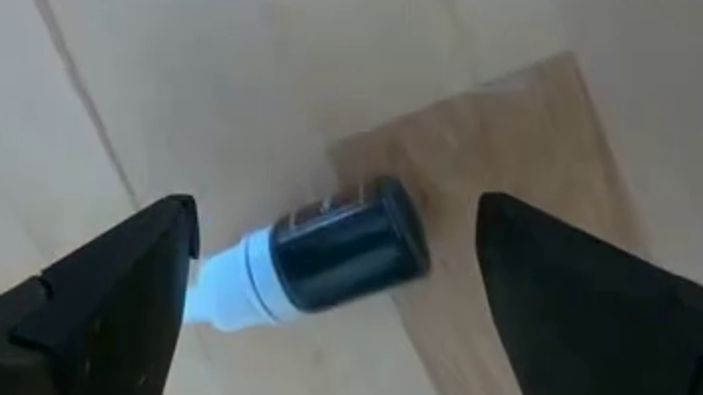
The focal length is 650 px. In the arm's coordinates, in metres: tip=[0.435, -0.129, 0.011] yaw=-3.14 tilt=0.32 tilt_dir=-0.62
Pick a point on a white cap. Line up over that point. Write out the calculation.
White cap: pixel (232, 288)
Spot straight below the gripper: (343, 216)
Offset right in the image ≈ -0.022 m
Offset up in the image ≈ -0.017 m
Image right, in the arm's axes = (cos(yaw), sin(yaw)) = (cos(-3.14), sin(-3.14)) = (-1.000, -0.002)
Image up, in the arm's axes = (-sin(yaw), cos(yaw)) = (0.002, -1.000)
Move = offset right · image right + offset up · image up = -0.022 · (-1.000, -0.002) + (-0.017) · (0.002, -1.000) = (0.022, 0.017) m
Target = tip + move = (0.435, -0.129) + (0.022, 0.017) = (0.457, -0.112) m
Length of the move = √(0.022² + 0.017²) = 0.028 m
Already lined up (within 0.02 m)? 0.028 ≥ 0.02, so no
